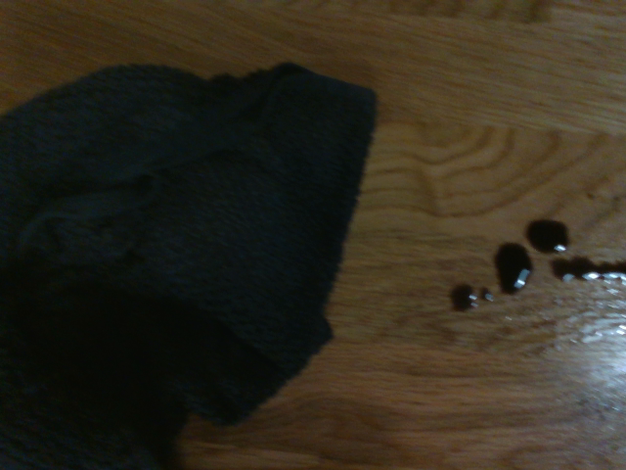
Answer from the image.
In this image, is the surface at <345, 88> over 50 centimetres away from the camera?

No.

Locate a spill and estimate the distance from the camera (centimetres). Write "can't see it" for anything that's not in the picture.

<514, 265>, 25.8 centimetres

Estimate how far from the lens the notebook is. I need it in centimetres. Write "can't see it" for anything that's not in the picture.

can't see it

